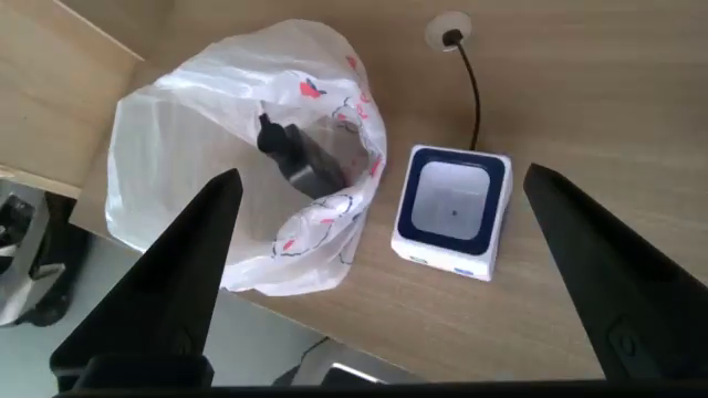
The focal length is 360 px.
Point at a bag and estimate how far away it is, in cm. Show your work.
Position in the image: (283, 71)
Endpoints: (112, 136), (382, 169)
Apparent size = sqrt((382 - 112)**2 + (169 - 136)**2) = 272 px
Actual size ~ 30.0 cm
Distance = focal length * actual size / apparent size = 360 * 30.0 / 272 = 39.7 cm
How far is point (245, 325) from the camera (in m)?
1.315
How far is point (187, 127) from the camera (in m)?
0.461
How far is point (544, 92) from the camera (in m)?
0.379
